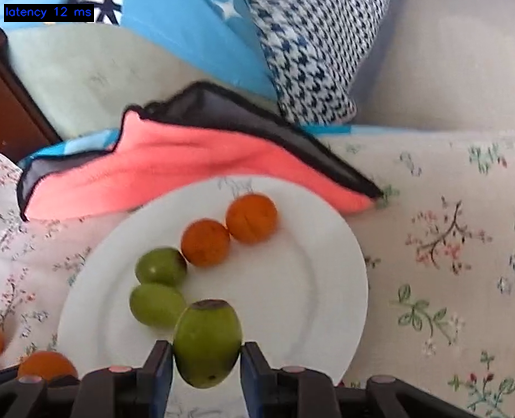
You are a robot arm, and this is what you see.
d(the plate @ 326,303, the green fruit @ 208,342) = 0.106 metres
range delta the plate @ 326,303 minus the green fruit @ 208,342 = 0.091 metres
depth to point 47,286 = 0.307 metres
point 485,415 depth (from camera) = 0.166 metres
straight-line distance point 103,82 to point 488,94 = 0.810 metres
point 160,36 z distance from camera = 0.335 metres
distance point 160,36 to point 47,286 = 0.237 metres
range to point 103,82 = 0.414 metres
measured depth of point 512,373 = 0.175 metres
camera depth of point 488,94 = 0.811 metres
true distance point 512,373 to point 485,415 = 0.027 metres
